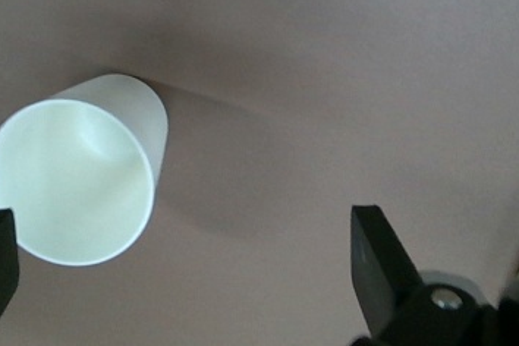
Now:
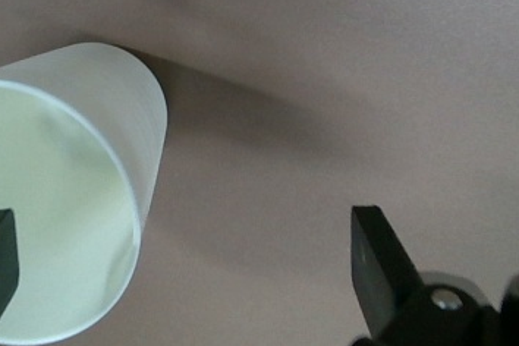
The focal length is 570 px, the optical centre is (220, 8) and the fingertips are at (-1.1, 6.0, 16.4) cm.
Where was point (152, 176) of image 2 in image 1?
[158, 166]
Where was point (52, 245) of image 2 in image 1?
[88, 211]
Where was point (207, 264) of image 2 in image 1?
[198, 228]
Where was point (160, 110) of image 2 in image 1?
[163, 120]
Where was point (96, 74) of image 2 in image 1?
[118, 92]
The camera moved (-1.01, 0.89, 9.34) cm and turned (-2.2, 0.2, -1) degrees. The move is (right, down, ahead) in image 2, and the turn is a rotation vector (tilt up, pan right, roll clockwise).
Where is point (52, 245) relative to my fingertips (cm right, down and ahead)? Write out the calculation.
In image 1: (88, 211)
Lens distortion: small
With the camera's turn undone = (88, 211) rotated by (2.2, -0.2, 1) degrees = (84, 185)
Disparity in y = 185 - 245 = -60 px
Pixels from centre = 185 - 8 = 177 px
Depth = (focal length · move down - pixels from centre · move ahead) / disparity = (570 · 0.89 - 177 · 9.34) / (-60) = (507.3 - 1653.18) / (-60) = -1145.88 / (-60) = 19.1 cm
Right of the camera = (x - centre x) · depth / focal length = (52 - 220) · 19.1 / 570 = -5.6 cm
Down from the camera = (y - centre y) · depth / focal length = (245 - 8) · 19.1 / 570 = 7.9 cm
Offset = (right, down, depth) - fingertips = (-5.6, 7.9, 19.1) - (-1.1, 6.0, 16.4) = (-4.5, 1.9, 2.7) cm
Between the fingers? no
